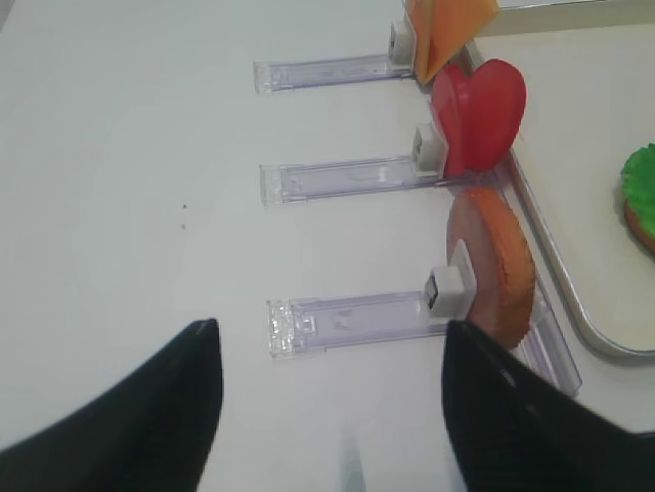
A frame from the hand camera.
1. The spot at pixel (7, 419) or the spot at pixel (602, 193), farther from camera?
The spot at pixel (602, 193).
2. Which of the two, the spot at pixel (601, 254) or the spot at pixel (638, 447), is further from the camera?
The spot at pixel (601, 254).
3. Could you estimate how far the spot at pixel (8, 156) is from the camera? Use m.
Approximately 0.457 m.
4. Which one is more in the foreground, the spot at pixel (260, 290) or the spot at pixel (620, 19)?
The spot at pixel (260, 290).
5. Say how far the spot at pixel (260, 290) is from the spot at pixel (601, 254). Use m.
Approximately 0.241 m.
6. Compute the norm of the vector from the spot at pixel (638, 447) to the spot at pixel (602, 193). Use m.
Approximately 0.358 m.
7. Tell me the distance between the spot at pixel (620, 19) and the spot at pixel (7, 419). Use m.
Approximately 0.615 m.
